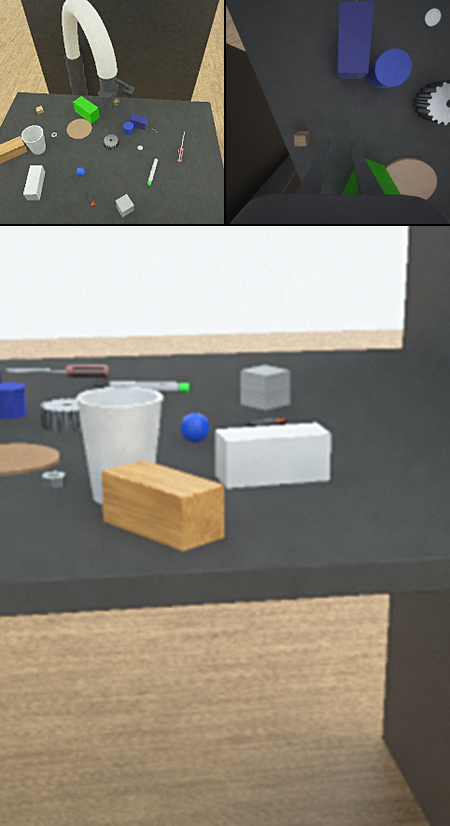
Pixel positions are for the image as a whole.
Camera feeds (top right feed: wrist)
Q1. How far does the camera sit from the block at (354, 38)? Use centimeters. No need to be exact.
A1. 10 cm, roughly.

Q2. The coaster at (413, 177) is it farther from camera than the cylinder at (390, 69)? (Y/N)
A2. Y.

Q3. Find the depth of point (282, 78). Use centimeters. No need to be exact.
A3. The depth is 15 cm.

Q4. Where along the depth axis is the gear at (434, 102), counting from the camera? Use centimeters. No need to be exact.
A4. Close to 12 cm.

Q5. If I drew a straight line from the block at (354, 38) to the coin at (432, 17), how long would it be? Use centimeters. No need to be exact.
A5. The distance is about 12 cm.

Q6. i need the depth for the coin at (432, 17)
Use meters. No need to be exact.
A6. About 0.12 m from the camera.

